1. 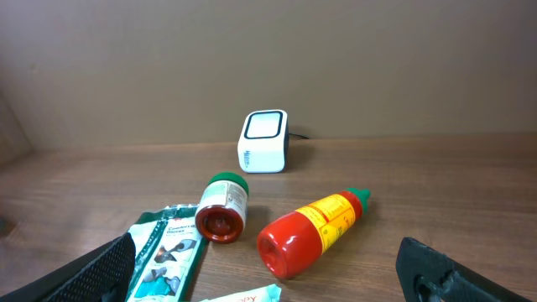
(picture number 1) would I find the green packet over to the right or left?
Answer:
left
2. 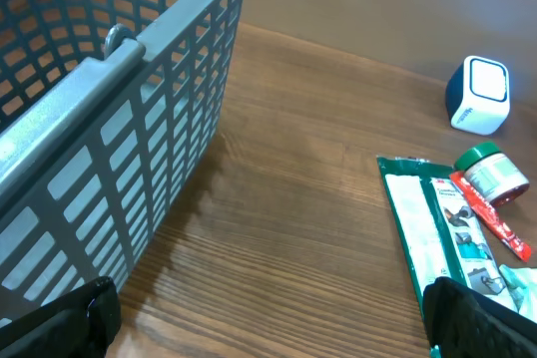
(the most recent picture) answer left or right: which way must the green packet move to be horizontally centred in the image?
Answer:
left
